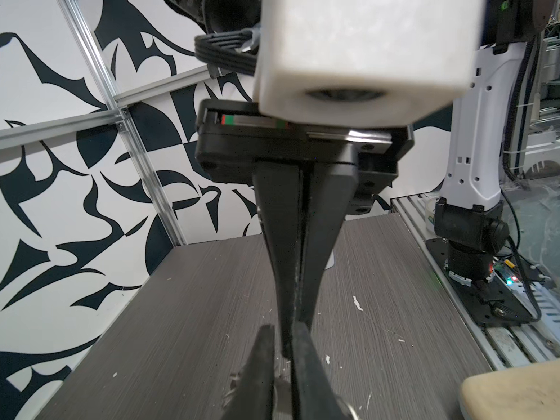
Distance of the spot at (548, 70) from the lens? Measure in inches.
20.3 in, roughly.

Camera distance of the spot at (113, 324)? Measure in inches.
It's 22.4 in away.

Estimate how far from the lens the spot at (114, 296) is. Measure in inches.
Estimated at 24.7 in.

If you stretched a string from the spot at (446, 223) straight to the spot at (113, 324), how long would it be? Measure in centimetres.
71.1 cm

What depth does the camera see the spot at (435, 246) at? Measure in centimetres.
About 50.2 cm from the camera.

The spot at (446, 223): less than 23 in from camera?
yep

